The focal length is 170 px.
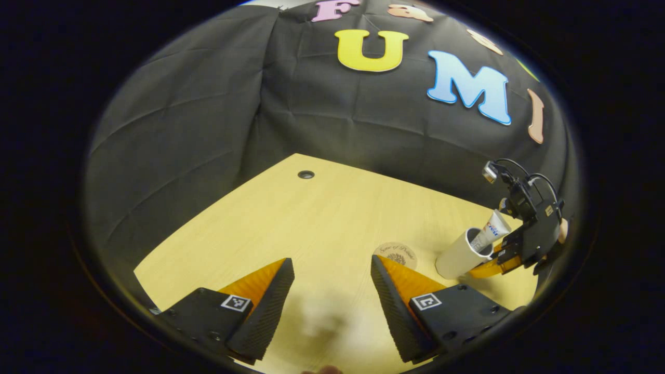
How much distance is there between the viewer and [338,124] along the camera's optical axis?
28.25 inches

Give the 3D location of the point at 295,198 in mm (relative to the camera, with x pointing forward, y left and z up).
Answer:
(448, 104, -22)

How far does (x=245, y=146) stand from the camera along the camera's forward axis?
867 mm

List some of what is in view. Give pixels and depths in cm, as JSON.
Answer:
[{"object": "coaster", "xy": [397, 254], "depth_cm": 32.1}]

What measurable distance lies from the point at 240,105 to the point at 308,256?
921mm

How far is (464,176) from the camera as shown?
0.566 m

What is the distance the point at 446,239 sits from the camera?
365mm

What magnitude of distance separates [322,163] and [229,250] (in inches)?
18.85

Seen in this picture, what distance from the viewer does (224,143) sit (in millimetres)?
723

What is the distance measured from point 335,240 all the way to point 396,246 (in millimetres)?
140

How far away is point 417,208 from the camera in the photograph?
474 millimetres

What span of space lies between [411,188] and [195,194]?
999 mm

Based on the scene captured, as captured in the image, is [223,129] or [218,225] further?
[223,129]

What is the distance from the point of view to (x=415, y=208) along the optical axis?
473 millimetres

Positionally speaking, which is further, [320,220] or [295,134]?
[295,134]

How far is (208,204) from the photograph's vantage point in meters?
0.729

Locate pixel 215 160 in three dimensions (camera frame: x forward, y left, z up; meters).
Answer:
(0.706, 0.619, 0.186)
